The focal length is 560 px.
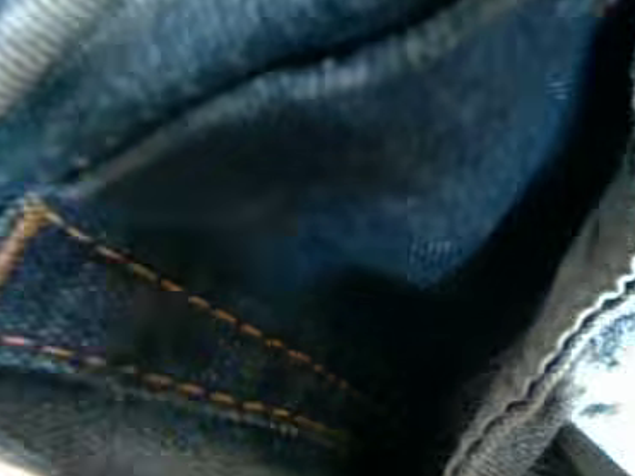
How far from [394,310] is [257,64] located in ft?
0.139

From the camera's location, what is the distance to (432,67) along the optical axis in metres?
0.071

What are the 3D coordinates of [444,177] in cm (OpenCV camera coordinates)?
(1.8, -0.9, 7.8)

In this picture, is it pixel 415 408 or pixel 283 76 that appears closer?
pixel 283 76

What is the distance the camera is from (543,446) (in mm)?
71

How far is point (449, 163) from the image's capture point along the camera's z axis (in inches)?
3.02

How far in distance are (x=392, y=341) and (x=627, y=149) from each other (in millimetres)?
47

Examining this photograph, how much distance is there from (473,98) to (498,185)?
0.044ft

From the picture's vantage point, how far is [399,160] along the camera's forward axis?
0.255 feet

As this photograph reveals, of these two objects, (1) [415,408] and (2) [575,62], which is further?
(1) [415,408]

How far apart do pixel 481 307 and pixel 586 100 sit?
1.39 inches

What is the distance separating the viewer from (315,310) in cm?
9.0

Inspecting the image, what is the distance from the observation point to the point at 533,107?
0.071m

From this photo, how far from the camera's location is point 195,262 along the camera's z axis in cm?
8.8

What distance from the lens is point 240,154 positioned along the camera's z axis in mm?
80

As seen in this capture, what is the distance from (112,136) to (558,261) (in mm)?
67

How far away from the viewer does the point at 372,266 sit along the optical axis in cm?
8.6

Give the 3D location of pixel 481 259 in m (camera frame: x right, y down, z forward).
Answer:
(0.025, 0.003, 0.083)

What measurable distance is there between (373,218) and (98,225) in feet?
0.132

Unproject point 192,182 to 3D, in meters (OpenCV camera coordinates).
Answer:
(-0.017, -0.008, 0.083)

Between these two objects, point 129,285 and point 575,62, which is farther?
point 129,285
